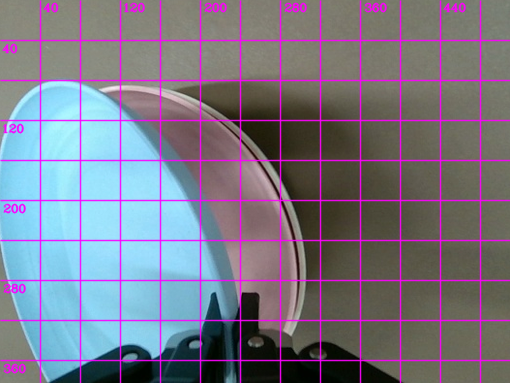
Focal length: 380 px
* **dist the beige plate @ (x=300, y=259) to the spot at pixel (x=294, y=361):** 9.0 cm
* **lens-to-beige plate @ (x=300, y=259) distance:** 20.2 cm
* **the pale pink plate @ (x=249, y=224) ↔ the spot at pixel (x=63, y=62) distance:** 18.0 cm
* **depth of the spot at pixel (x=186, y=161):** 19.5 cm
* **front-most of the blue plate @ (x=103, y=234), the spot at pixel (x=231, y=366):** the spot at pixel (x=231, y=366)
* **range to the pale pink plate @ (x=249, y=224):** 19.8 cm
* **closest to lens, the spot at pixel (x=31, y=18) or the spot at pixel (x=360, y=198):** the spot at pixel (x=360, y=198)
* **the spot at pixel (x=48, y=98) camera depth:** 17.4 cm
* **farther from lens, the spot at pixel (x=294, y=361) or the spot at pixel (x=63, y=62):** the spot at pixel (x=63, y=62)
